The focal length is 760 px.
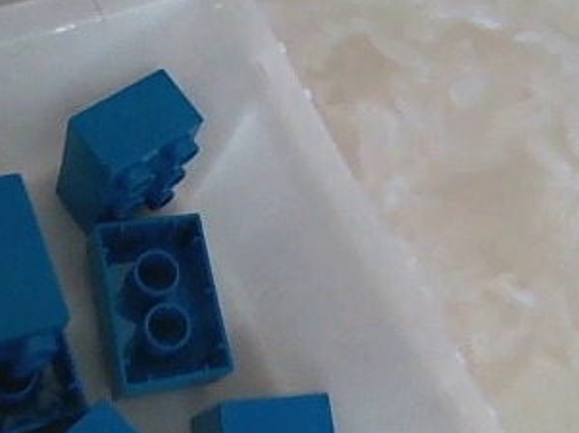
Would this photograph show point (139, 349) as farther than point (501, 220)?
No

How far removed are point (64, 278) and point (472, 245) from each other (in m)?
0.149

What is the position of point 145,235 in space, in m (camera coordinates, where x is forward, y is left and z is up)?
(0.218, 0.042, -0.006)

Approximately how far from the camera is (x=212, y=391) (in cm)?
22.7

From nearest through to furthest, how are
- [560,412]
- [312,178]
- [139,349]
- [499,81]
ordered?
[312,178]
[139,349]
[560,412]
[499,81]

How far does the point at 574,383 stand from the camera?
279 millimetres

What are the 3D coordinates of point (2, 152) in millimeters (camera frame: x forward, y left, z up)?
(203, 78, 17)

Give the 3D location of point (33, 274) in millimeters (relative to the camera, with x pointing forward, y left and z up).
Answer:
(167, 58, -13)

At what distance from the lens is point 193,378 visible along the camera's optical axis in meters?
0.206

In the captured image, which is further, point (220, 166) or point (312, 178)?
point (220, 166)

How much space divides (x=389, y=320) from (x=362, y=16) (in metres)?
0.170

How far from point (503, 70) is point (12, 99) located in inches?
8.45

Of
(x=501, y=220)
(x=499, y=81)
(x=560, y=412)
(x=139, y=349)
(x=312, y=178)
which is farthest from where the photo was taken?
(x=499, y=81)

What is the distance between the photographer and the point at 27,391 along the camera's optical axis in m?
0.187

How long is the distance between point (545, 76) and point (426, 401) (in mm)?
205

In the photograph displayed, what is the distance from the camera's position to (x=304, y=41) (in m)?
0.294

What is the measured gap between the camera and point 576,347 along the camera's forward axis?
0.936 feet

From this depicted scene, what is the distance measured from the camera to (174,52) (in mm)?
197

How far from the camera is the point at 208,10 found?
188mm

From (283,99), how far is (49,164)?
0.082m

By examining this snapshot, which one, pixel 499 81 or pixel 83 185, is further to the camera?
pixel 499 81

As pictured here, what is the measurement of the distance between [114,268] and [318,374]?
0.215 ft

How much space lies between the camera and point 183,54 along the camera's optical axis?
0.646 ft
